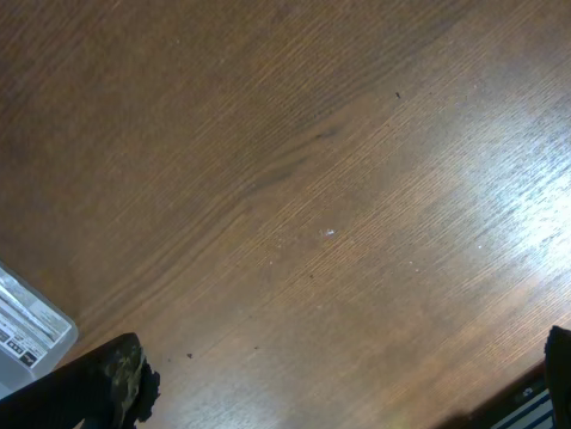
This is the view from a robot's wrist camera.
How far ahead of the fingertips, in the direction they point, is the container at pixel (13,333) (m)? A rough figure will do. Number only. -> 0.14
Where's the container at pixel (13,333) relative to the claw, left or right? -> left
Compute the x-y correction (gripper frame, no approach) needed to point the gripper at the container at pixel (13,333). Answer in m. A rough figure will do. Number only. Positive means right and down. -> (-0.23, 0.12)
